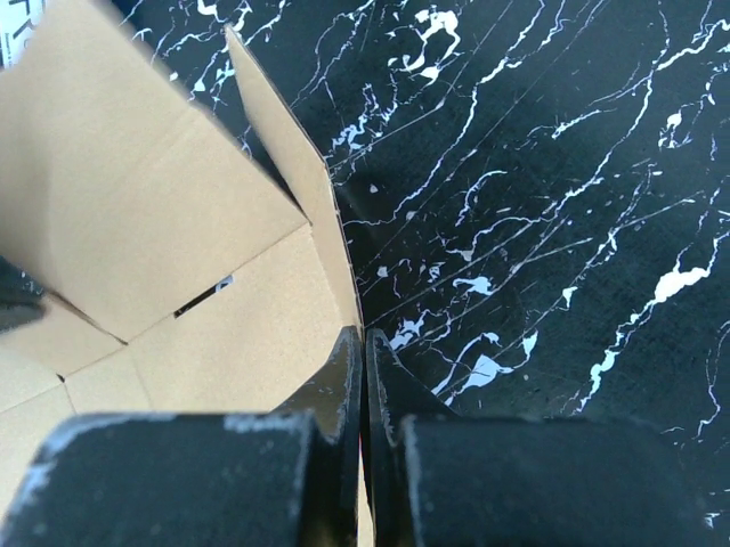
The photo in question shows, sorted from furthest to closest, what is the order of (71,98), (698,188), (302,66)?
(302,66)
(698,188)
(71,98)

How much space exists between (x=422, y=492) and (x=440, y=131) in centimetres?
24.7

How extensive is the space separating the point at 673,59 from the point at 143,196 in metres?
0.28

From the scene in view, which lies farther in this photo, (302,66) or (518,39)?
(302,66)

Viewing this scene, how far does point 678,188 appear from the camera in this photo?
0.753ft

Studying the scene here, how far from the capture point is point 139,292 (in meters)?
0.27

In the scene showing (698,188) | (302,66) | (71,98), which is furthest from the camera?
(302,66)

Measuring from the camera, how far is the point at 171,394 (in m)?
0.28

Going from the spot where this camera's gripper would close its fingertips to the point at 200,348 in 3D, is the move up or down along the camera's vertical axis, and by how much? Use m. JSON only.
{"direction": "down", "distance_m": 0.023}

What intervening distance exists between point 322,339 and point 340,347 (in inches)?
4.87

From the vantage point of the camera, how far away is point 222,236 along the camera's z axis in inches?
9.82

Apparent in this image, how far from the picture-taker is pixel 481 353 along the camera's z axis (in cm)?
25.0

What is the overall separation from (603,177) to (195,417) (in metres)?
0.25

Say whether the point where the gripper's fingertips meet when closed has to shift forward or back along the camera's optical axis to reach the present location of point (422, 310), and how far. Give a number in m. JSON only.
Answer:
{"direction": "forward", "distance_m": 0.107}

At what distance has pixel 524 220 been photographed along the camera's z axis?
0.24 meters

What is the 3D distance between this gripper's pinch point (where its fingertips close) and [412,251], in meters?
0.12

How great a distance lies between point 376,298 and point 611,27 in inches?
7.62

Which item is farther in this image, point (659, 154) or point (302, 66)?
point (302, 66)

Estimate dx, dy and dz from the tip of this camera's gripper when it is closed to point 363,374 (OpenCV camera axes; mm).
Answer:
(0, 3, -44)

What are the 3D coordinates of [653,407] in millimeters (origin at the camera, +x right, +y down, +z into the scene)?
(149, 68, 232)

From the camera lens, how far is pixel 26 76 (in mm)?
178

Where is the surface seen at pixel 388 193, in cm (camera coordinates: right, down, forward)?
(1.1, -5.0, 26.0)

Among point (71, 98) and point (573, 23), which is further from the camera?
point (573, 23)

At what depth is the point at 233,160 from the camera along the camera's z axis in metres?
0.23

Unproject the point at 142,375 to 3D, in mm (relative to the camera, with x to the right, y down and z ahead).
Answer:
(-149, 64, 290)

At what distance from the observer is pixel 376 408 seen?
8.3 centimetres

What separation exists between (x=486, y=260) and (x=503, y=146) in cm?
6.4
